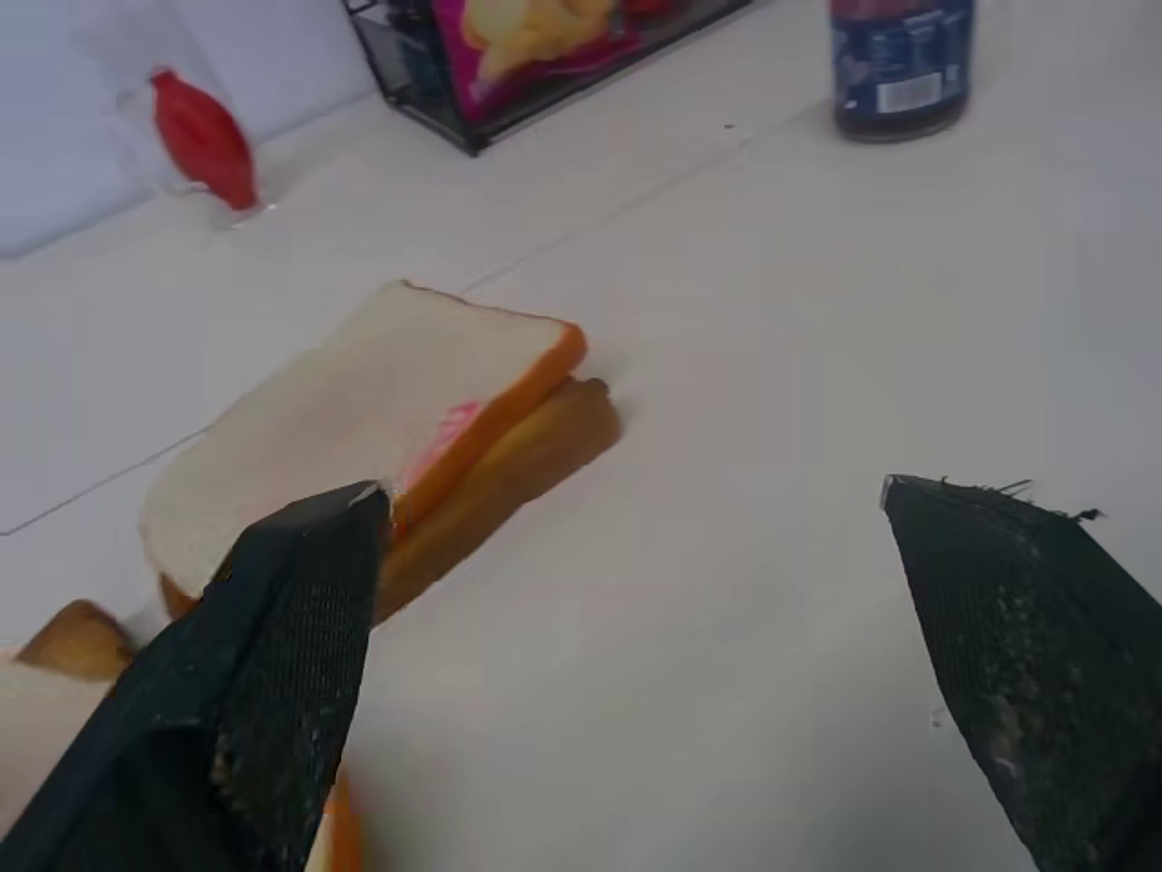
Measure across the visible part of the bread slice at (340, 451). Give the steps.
Real size ≈ 13.3 cm
Edges: (173, 582), (517, 314)
Apparent size = √((517 − 173)² + (582 − 314)²) = 436 px
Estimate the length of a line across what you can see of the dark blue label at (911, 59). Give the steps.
Real size ≈ 5.4 cm
Edges: (834, 63), (970, 56)
Apparent size = √((970 − 834)² + (63 − 56)²) = 136 px
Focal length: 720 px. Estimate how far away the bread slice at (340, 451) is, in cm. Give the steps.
Depth = focal length × real size ÷ apparent size = 720 × 13.3 ÷ 436 = 22.0 cm
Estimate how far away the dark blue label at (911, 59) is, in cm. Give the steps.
Depth = focal length × real size ÷ apparent size = 720 × 5.4 ÷ 136 = 28.6 cm
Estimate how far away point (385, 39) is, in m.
0.495
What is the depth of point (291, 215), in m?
0.462
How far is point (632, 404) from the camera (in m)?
0.243
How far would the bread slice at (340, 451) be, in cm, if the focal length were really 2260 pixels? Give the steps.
Depth = focal length × real size ÷ apparent size = 2260 × 13.3 ÷ 436 = 68.9 cm
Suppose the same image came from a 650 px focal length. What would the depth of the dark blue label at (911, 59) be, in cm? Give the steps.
Depth = focal length × real size ÷ apparent size = 650 × 5.4 ÷ 136 = 25.8 cm
